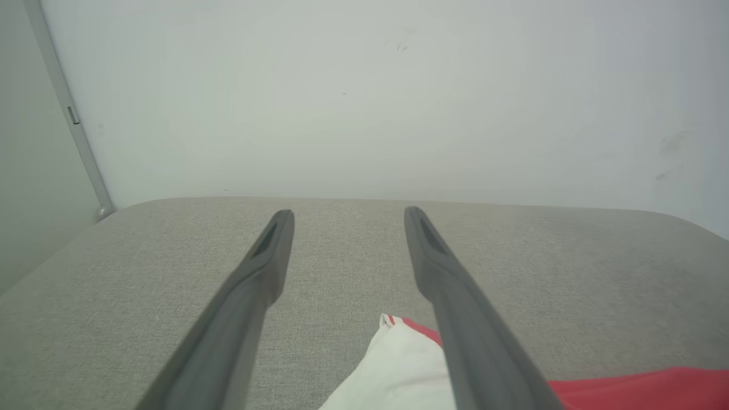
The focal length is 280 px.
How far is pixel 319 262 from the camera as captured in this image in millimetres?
327

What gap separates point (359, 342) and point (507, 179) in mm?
585

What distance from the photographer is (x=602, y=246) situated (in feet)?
1.274

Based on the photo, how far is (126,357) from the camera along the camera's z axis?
0.218 metres

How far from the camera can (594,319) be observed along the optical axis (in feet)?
0.895

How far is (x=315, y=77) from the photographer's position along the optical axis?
21.80 inches

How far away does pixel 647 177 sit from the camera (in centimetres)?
69.2

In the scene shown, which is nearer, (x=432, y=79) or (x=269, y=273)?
(x=269, y=273)

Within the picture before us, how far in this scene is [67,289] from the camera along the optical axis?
0.280 meters

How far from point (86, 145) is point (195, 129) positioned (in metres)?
0.250

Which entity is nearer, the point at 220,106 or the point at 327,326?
the point at 327,326

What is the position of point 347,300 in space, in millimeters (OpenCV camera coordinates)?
(-14, 105, 280)

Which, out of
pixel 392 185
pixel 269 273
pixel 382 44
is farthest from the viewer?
pixel 392 185

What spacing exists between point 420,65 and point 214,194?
1.777 ft

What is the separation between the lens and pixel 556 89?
1.910 feet

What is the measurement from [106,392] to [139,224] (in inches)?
10.34

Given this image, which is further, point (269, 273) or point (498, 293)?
point (498, 293)

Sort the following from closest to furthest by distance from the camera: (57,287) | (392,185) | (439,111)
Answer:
(57,287), (439,111), (392,185)

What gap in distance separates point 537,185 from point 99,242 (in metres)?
0.852

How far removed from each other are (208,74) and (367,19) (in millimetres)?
324

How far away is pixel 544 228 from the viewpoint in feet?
1.400

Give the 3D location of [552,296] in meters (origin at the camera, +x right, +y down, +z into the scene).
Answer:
(0.206, 0.110, 0.296)

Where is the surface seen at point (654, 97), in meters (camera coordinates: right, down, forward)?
(0.665, -0.224, 0.597)
